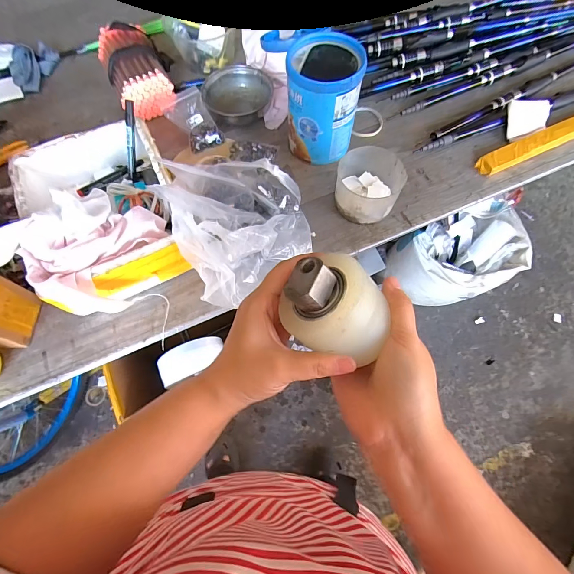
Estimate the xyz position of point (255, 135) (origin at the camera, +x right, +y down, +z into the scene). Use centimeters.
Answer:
(-6.7, -32.5, 70.5)

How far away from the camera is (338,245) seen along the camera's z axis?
1.935 ft

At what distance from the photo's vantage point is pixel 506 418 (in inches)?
46.90

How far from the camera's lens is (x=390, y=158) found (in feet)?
1.897

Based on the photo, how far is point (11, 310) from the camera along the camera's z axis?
49.1 cm

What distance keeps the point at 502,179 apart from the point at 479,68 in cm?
28.8

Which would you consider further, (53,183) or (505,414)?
(505,414)

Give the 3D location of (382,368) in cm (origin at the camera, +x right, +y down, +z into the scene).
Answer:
(6.6, 5.6, 22.8)

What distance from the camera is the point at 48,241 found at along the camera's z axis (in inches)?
18.46

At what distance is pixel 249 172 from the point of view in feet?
2.072

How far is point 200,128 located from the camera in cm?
66.1

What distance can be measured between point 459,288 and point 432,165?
0.518 metres

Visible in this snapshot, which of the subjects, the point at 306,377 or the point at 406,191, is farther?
the point at 406,191

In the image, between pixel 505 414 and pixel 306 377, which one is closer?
pixel 306 377

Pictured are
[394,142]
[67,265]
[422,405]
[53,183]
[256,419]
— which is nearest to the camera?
[422,405]

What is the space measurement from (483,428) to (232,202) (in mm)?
1170

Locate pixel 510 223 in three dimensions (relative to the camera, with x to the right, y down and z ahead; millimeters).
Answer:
(700, -199, 1033)

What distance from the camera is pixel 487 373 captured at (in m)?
1.259

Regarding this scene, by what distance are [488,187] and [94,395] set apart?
4.608 feet

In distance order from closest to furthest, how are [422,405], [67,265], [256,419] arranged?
[422,405]
[67,265]
[256,419]

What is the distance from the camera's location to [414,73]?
723mm

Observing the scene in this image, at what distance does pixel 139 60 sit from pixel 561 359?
5.527ft

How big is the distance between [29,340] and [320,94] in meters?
0.612
